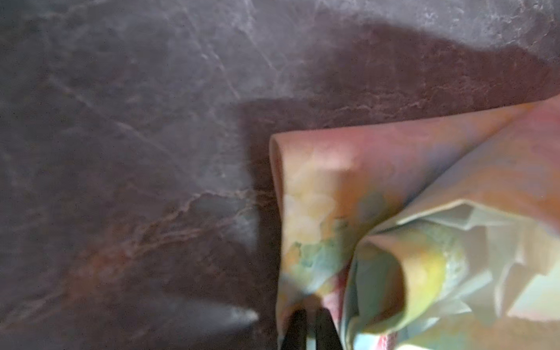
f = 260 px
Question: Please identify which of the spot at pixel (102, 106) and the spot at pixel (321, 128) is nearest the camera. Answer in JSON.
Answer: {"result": "spot at pixel (102, 106)"}

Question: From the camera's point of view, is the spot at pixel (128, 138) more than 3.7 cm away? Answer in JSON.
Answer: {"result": true}

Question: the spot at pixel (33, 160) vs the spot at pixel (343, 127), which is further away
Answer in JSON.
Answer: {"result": "spot at pixel (343, 127)"}

